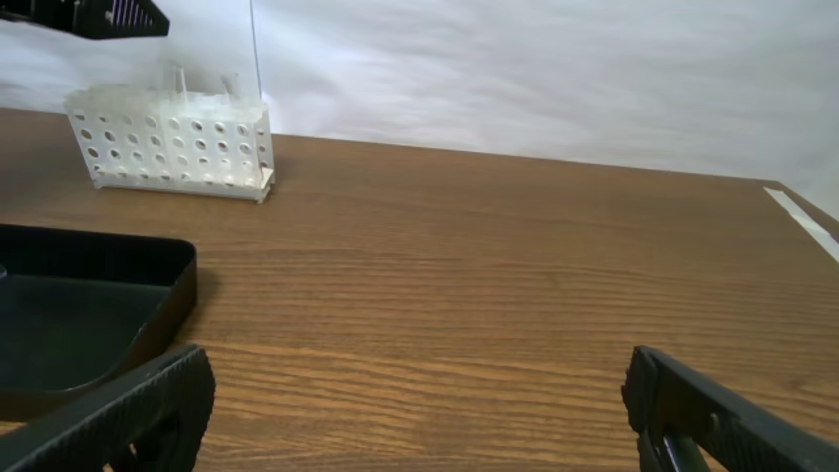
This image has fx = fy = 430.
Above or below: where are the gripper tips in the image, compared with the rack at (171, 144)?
Below
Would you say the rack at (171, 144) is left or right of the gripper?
Left
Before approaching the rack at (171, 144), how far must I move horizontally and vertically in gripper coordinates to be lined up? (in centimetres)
25.3 cm left, then 4.5 cm down
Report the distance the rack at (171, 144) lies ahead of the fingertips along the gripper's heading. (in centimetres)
34.3 cm
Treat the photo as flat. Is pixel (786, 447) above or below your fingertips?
Below
